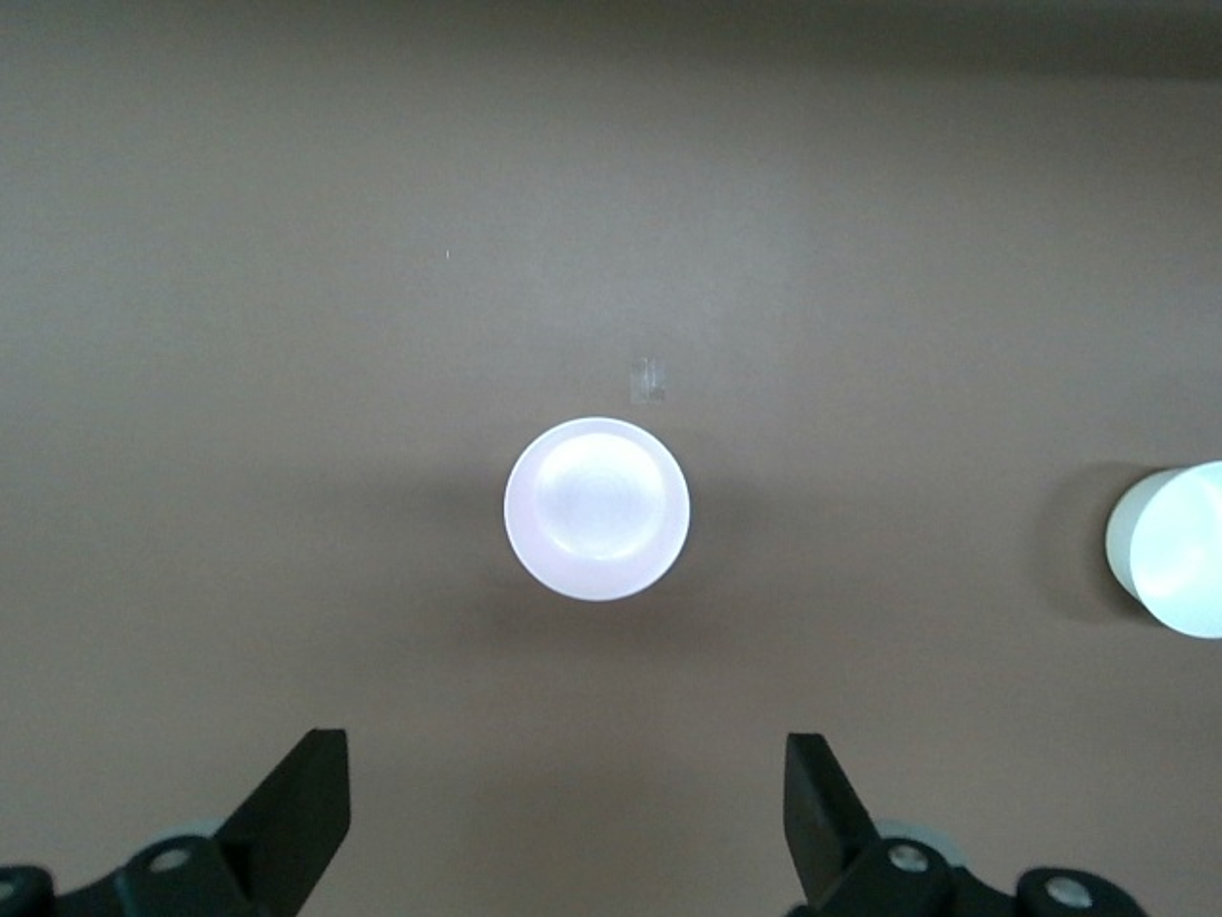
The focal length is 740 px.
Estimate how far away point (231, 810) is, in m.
0.548
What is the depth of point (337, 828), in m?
0.144
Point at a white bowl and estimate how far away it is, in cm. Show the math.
Pixel: (1173, 549)
Edge pixels: (1162, 470), (1162, 623)
Apparent span = 623 - 470 = 153 px
True span ≈ 10.6 cm
Distance = focal length * true span / apparent span = 740 * 10.6 / 153 = 51.3 cm
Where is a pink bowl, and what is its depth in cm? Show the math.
Pixel: (594, 511)
Edge pixels: (503, 509), (690, 509)
Apparent span = 690 - 503 = 187 px
True span ≈ 12.3 cm
Distance = focal length * true span / apparent span = 740 * 12.3 / 187 = 48.7 cm
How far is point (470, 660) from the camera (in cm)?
53.7
